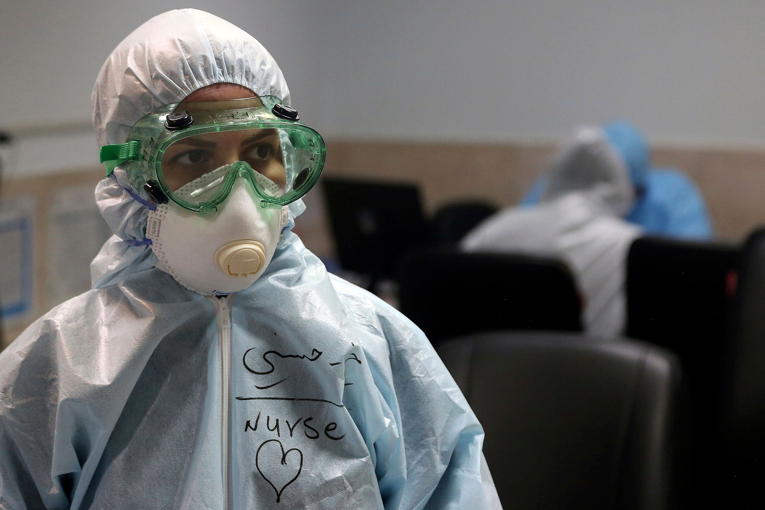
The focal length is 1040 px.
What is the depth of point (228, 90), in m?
0.959
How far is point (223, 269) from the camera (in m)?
0.951
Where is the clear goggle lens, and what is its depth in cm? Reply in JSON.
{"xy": [226, 160], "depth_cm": 96.4}
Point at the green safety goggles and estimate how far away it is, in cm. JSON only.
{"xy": [220, 153], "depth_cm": 96.1}
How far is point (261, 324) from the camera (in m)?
1.020
